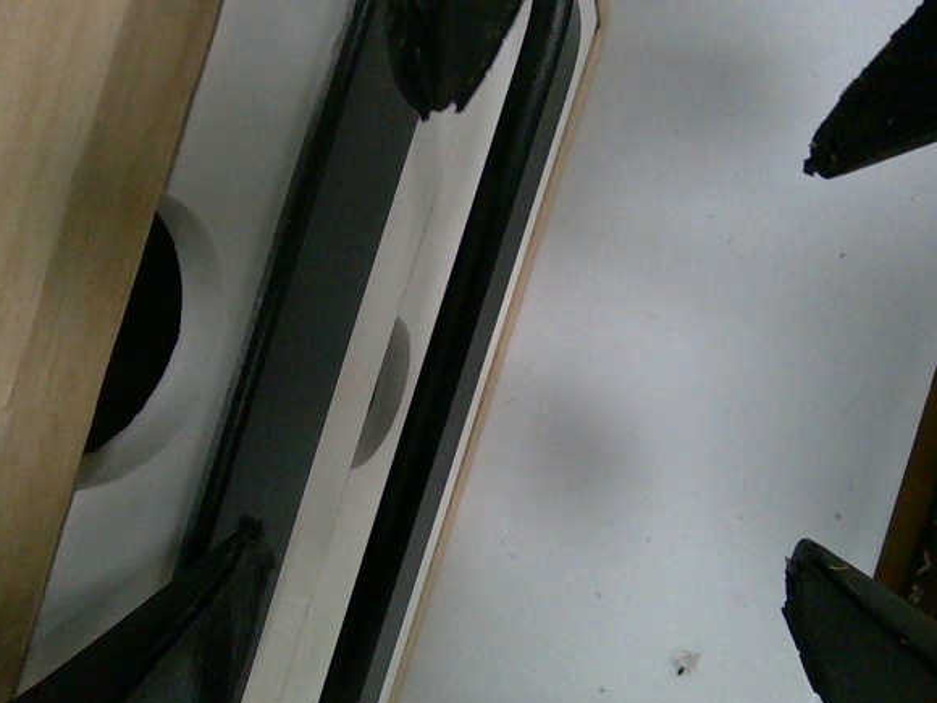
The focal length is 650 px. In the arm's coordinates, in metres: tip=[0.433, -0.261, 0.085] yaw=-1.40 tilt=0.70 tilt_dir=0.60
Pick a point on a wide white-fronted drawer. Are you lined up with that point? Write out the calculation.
Wide white-fronted drawer: at (249, 162)
Where the gripper would land if lowered straight down: (607, 493)
Offset right in the image ≈ -0.034 m
Offset up in the image ≈ 0.052 m
Image right, in the arm's axes = (cos(yaw), sin(yaw)) = (cos(-1.40), sin(-1.40)) = (0.170, -0.985)
Image up, in the arm's axes = (-sin(yaw), cos(yaw)) = (0.985, 0.170)
Move = offset right × image right + offset up × image up = -0.034 × (0.170, -0.985) + 0.052 × (0.985, 0.170) = (0.045, 0.042) m
Goal = tip + move = (0.433, -0.261) + (0.045, 0.042) = (0.478, -0.219) m
Distance to move = √(0.045² + 0.042²) = 0.062 m
Lined up (within 0.02 m)? 0.062 ≥ 0.02, so no
